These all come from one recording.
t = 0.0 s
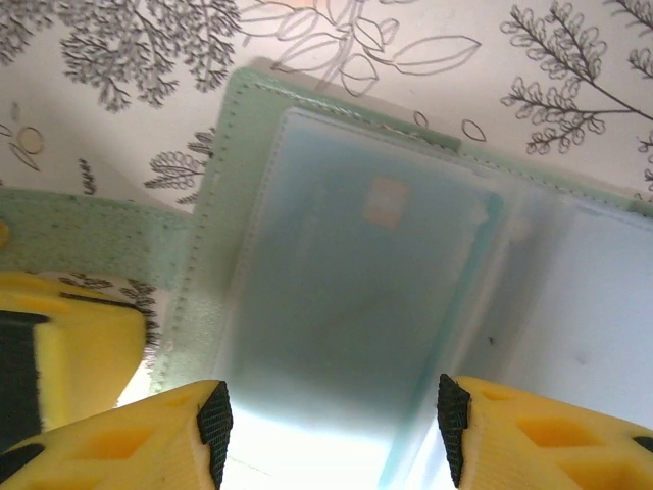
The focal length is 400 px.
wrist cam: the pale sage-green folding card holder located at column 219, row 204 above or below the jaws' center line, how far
1.4 inches up
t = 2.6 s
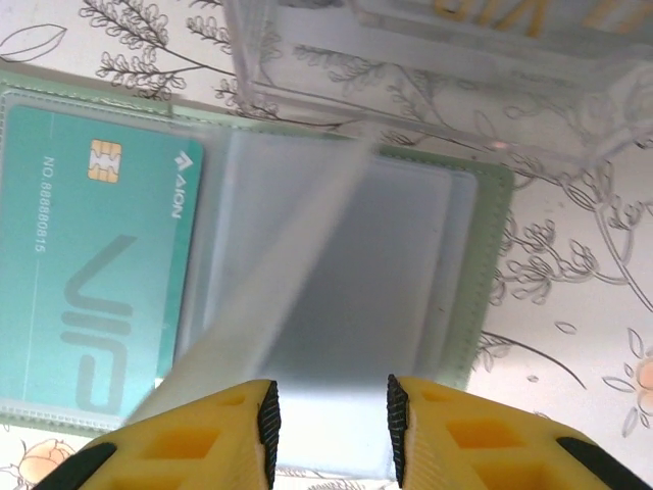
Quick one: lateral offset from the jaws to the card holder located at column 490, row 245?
1.9 inches right
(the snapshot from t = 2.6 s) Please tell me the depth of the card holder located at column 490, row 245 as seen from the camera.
4.8 inches
